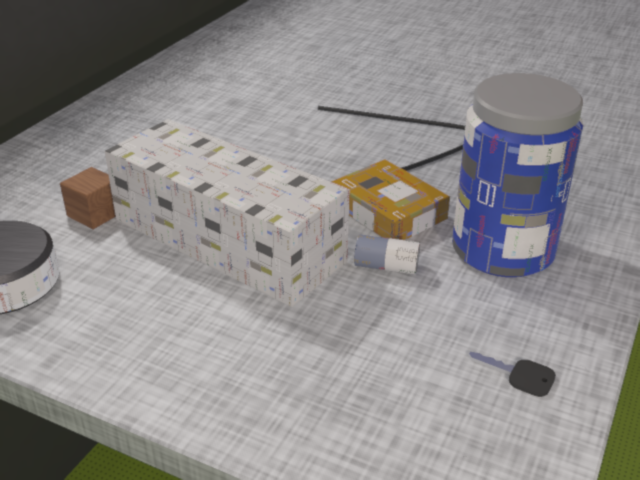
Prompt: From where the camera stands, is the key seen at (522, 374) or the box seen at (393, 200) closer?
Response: Going with the key.

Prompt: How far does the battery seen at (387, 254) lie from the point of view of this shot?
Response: Close to 0.637 m.

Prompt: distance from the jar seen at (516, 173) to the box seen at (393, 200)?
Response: Around 0.136 m, point to point.

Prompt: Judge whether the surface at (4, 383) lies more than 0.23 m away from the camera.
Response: yes

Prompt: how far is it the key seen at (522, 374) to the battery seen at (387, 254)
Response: Estimated: 0.145 m.

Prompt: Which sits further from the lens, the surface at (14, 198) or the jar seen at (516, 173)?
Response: The surface at (14, 198) sits farther back.

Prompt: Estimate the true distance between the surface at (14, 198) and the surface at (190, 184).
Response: It comes to 0.216 m.

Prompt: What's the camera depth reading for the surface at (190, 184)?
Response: It's roughly 0.626 m from the lens.

